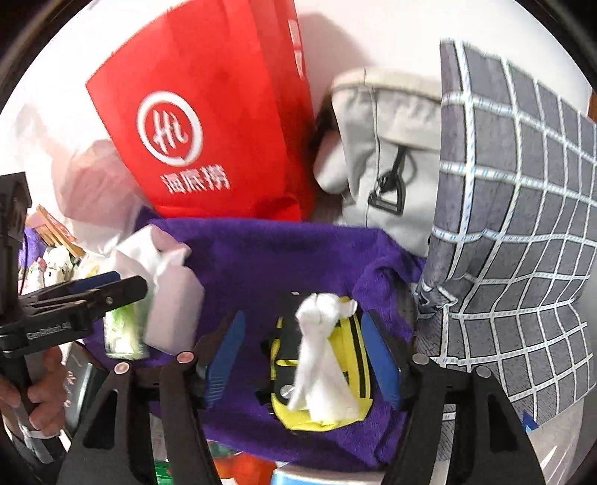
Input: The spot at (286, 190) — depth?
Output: The camera is 216 millimeters from the spot at (286, 190).
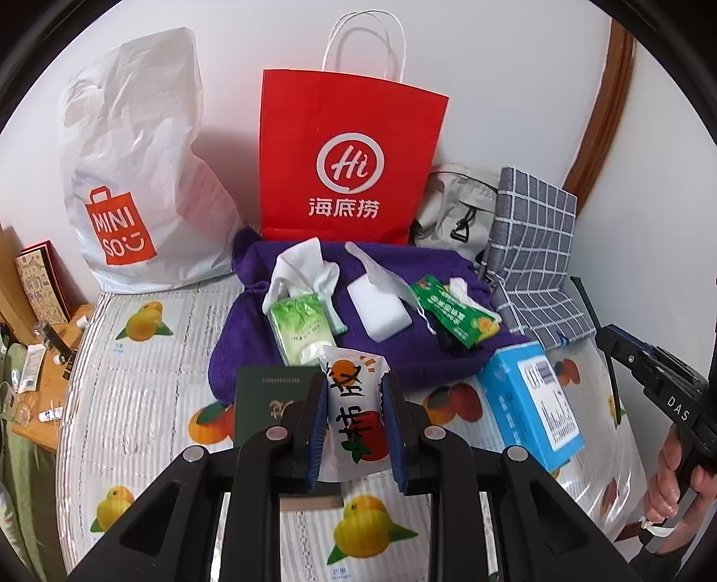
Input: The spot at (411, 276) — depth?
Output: The camera is 419 millimeters from the spot at (411, 276).
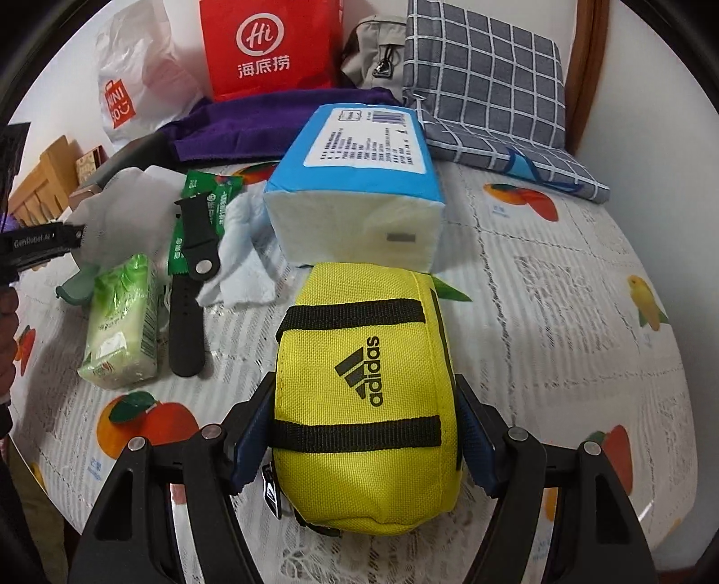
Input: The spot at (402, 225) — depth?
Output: The camera is 132 millimeters from the spot at (402, 225).
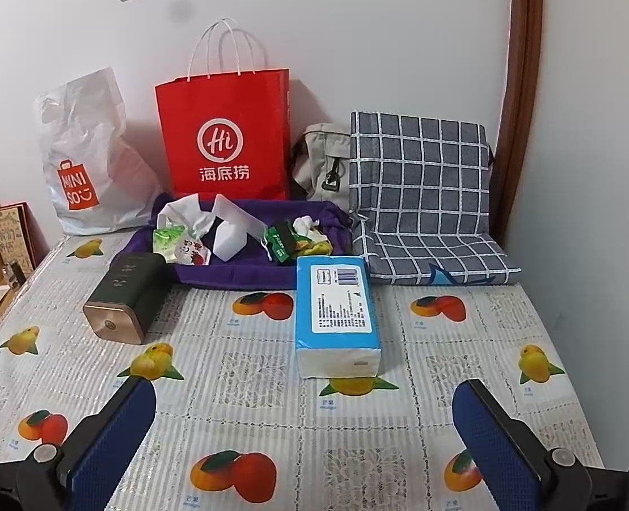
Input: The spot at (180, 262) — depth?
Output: The camera is 504 millimeters from the spot at (180, 262).
